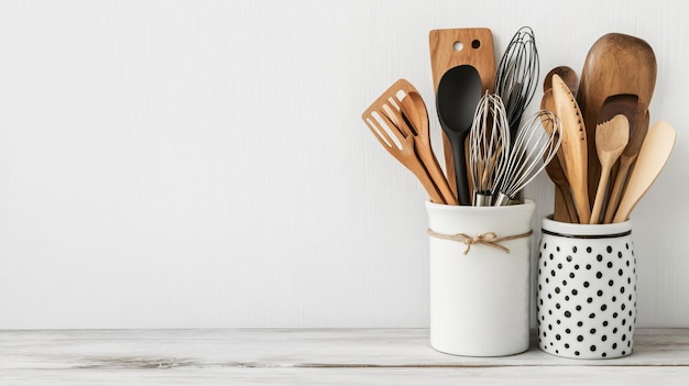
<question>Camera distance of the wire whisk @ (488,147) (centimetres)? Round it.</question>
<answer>Approximately 141 cm</answer>
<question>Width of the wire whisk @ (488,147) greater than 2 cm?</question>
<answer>Yes</answer>
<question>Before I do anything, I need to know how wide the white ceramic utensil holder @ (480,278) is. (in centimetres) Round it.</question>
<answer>Approximately 11 cm</answer>
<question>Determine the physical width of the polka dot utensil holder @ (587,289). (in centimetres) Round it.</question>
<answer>Approximately 10 cm</answer>
